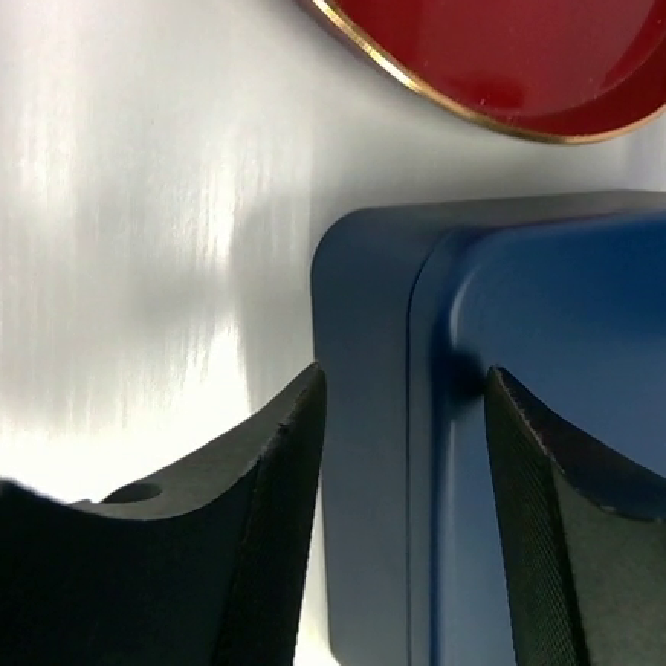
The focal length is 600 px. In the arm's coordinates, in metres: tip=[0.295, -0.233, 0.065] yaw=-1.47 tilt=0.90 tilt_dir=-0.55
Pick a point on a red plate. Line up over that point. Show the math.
Red plate: pixel (539, 40)
Going straight down, the gripper lands at: (384, 377)
Offset right in the picture ≈ 0.096 m
Offset up in the picture ≈ 0.101 m
Picture right, in the arm's axes = (cos(yaw), sin(yaw)) = (cos(-1.47), sin(-1.47)) = (0.101, -0.995)
Picture up, in the arm's axes = (-sin(yaw), cos(yaw)) = (0.995, 0.101)
Move = offset right * picture right + offset up * picture up = 0.096 * (0.101, -0.995) + 0.101 * (0.995, 0.101) = (0.110, -0.085) m
New position = tip + move = (0.295, -0.233) + (0.110, -0.085) = (0.405, -0.318) m
Distance to move = sqrt(0.110^2 + (-0.085)^2) = 0.139 m
Lined up before the move (within 0.02 m)? 0.139 >= 0.02, so no
